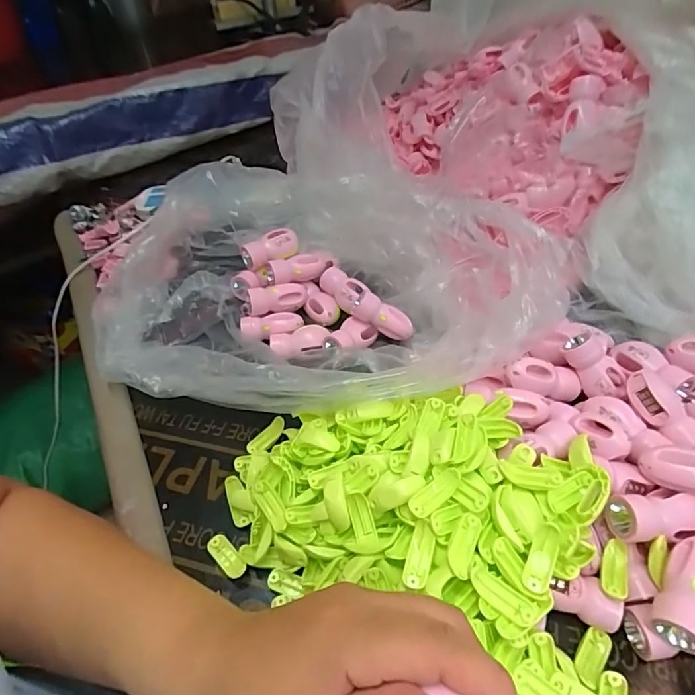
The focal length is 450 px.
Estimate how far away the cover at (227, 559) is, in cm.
34.6
